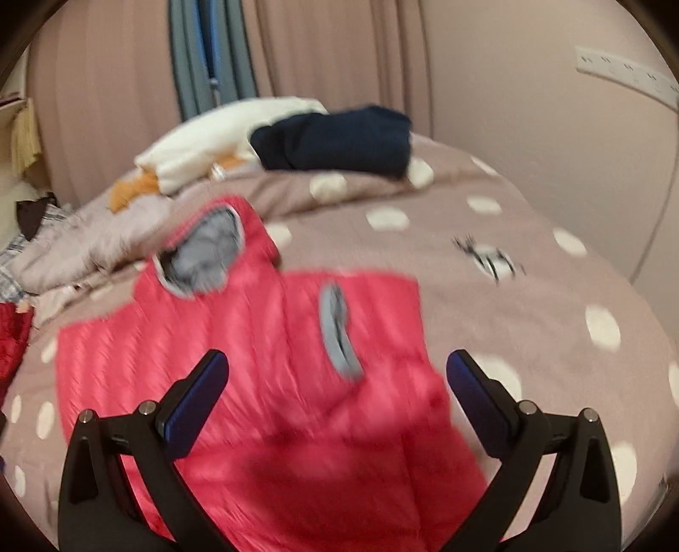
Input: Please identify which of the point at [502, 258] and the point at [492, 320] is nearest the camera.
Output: point at [492, 320]
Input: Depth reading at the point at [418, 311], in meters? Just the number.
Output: 0.21
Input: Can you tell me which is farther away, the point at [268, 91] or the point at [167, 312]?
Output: point at [268, 91]
